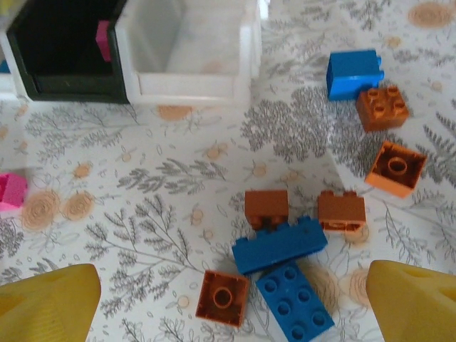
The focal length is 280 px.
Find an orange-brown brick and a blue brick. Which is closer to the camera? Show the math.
Orange-brown brick: at (382, 108), depth ≈ 23.0 cm
Blue brick: at (290, 242), depth ≈ 19.0 cm
Depths: 19.0 < 23.0
Answer: blue brick
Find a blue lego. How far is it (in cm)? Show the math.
Position in the image: (303, 318)
Edge pixels: (274, 316), (313, 292)
Size in pixels = √((313 - 274)² + (316 - 292)²) = 46 px
Physical size ≈ 3.1 cm
Distance from the camera = focal length · physical size / size in pixels = 280 · 3.1 / 46 = 18.9 cm
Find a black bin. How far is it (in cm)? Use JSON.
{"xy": [62, 65], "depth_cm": 32.2}
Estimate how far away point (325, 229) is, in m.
0.216
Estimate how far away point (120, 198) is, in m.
0.262
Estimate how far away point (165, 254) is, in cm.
23.3
